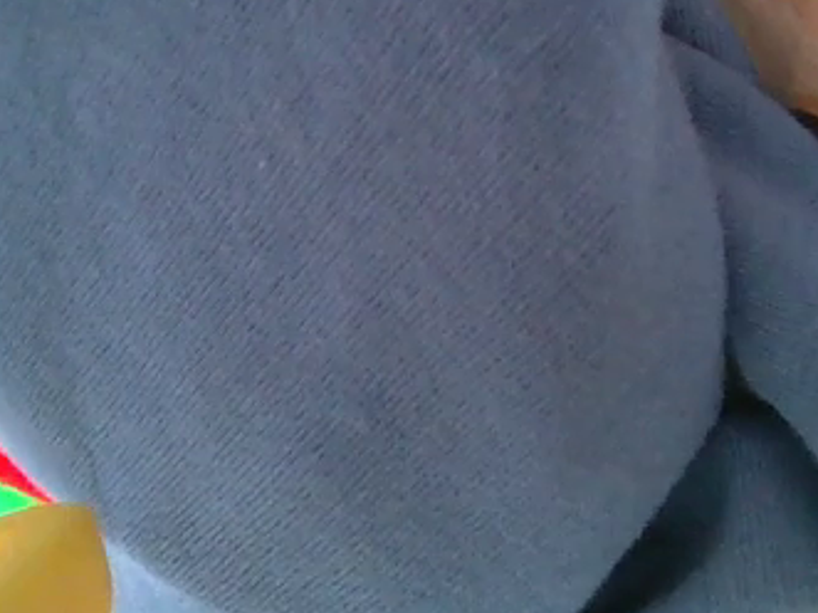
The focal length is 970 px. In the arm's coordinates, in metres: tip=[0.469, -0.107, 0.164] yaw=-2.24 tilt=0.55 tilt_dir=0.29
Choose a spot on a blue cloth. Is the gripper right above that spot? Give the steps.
Blue cloth: at (191, 13)
Where the gripper would land: (466, 550)
Offset right in the image ≈ -0.010 m
Offset up in the image ≈ 0.050 m
Image right, in the arm's axes = (cos(yaw), sin(yaw)) = (cos(-2.24), sin(-2.24)) = (-0.620, -0.784)
Image up, in the arm's axes = (-sin(yaw), cos(yaw)) = (0.784, -0.620)
Move = offset right * image right + offset up * image up = -0.010 * (-0.620, -0.784) + 0.050 * (0.784, -0.620) = (0.045, -0.023) m
Target = tip + move = (0.469, -0.107) + (0.045, -0.023) = (0.514, -0.130) m
Distance to move = sqrt(0.045^2 + (-0.023)^2) = 0.051 m
Lined up (within 0.02 m)? 0.051 >= 0.02, so no
